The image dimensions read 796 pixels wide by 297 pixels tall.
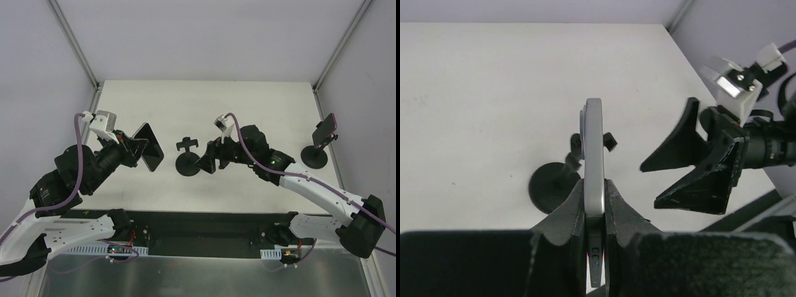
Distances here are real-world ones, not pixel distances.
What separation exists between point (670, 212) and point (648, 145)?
17.6cm

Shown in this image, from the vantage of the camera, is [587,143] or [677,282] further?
[587,143]

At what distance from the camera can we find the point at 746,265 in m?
0.031

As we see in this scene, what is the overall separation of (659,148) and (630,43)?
0.605m

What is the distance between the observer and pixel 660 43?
917 millimetres

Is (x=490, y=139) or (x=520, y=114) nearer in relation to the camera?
(x=490, y=139)

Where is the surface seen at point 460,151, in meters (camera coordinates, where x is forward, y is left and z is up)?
(0.503, 0.267, -0.007)

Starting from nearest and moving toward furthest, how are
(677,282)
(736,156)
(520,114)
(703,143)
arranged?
(677,282), (736,156), (703,143), (520,114)

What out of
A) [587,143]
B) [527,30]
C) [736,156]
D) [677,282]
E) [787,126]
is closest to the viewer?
[677,282]

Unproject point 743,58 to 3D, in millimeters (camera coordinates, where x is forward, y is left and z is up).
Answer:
(822, -464, 287)

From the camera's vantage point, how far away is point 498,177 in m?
0.503

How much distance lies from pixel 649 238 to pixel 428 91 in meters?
0.638

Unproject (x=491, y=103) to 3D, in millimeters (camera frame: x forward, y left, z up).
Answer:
(578, 237, 99)

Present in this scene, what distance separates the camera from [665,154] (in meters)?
0.367

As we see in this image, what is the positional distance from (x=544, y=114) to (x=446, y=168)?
0.235 metres

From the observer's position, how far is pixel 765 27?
2.463 ft

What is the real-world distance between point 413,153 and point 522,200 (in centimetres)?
21.6

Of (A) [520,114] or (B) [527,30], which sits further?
(B) [527,30]

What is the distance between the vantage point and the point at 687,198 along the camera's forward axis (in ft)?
0.981

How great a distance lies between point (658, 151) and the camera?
364 mm

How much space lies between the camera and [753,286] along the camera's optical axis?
29 mm

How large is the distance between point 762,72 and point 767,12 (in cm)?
65.2

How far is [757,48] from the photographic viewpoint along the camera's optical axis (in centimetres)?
77.9
